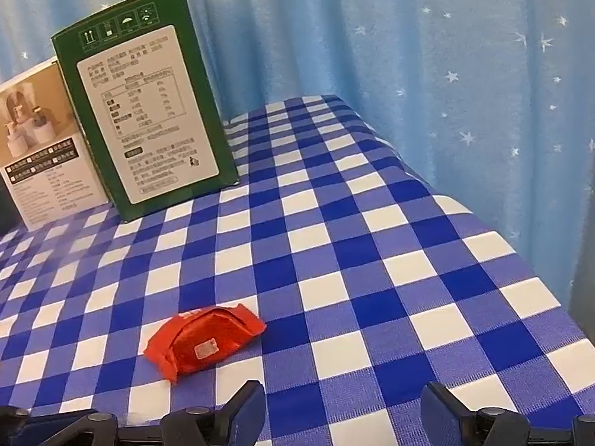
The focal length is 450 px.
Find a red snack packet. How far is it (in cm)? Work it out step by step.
Location: (193, 341)
Edges: (192, 311), (215, 363)
Span in the image = sqrt((215 - 192)**2 + (363 - 311)**2) = 57 px
Physical span ~ 3.2 cm
Depth = focal length * physical span / span in the image = 450 * 3.2 / 57 = 25.3 cm
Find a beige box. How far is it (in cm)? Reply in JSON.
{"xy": [28, 122], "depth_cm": 38.0}
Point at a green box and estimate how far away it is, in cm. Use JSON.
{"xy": [130, 60], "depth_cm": 31.3}
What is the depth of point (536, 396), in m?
0.188
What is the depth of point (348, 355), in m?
0.229
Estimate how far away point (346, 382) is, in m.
0.216
